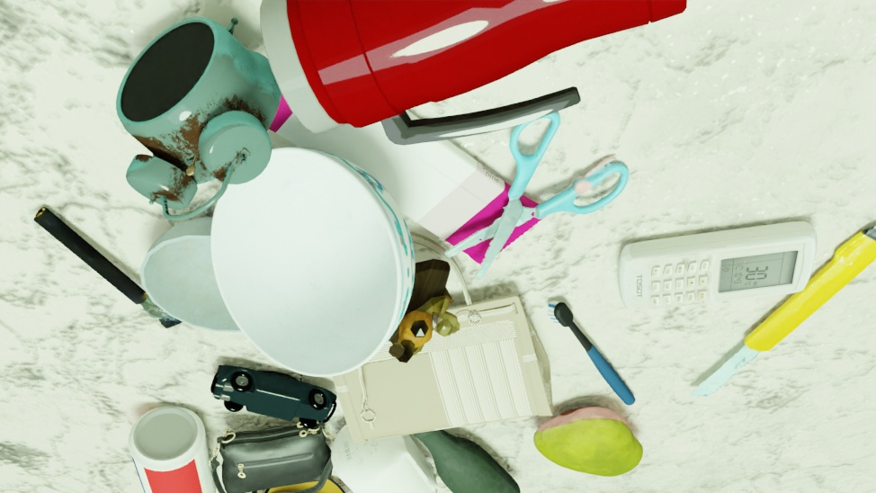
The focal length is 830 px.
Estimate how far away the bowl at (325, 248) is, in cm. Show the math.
Edges: (312, 150), (312, 377)
Actual size across the line of sight ~ 14.7 cm
Size in pixels = 377 - 150 = 227 px
Distance = focal length * actual size / size in pixels = 830 * 14.7 / 227 = 53.7 cm
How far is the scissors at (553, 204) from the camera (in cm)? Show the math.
Edges: (450, 256), (615, 161)
Actual size across the line of sight ~ 12.7 cm
Size in pixels = sqrt((615 - 450)**2 + (256 - 161)**2) = 190 px
Distance = focal length * actual size / size in pixels = 830 * 12.7 / 190 = 55.5 cm
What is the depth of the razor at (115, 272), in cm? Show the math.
Edges: (37, 211), (175, 325)
Actual size across the line of sight ~ 13.7 cm
Size in pixels = sqrt((175 - 37)**2 + (325 - 211)**2) = 179 px
Distance = focal length * actual size / size in pixels = 830 * 13.7 / 179 = 63.5 cm
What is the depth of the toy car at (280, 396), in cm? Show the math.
Edges: (211, 383), (335, 407)
Actual size across the line of sight ~ 11.4 cm
Size in pixels = sqrt((335 - 211)**2 + (407 - 383)**2) = 126 px
Distance = focal length * actual size / size in pixels = 830 * 11.4 / 126 = 75.1 cm
